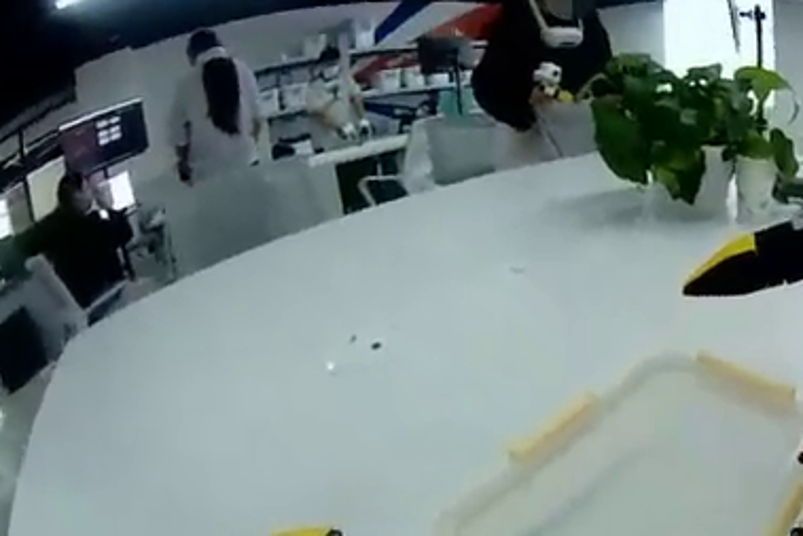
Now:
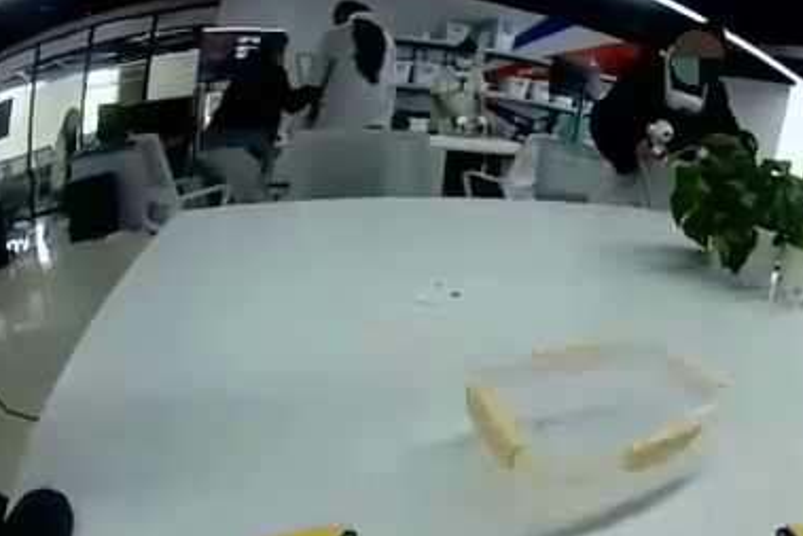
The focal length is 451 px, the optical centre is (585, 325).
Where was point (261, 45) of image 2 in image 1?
[122, 123]
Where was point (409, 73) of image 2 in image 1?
[279, 100]
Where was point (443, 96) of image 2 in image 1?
[322, 111]
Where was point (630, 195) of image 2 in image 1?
[537, 151]
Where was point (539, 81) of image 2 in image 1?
[409, 67]
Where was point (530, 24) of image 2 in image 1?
[386, 14]
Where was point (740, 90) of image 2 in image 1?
[611, 17]
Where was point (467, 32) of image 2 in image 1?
[325, 41]
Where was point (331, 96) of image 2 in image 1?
[199, 149]
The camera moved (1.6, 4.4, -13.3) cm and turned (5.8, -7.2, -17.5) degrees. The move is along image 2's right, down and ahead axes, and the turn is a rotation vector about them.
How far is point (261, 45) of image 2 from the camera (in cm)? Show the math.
In image 1: (122, 123)
Lens distortion: too large to triangulate
Estimated depth ≈ 194.0 cm
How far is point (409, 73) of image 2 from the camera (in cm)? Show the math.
In image 1: (279, 100)
Lens distortion: too large to triangulate
Estimated depth ≈ 442.4 cm
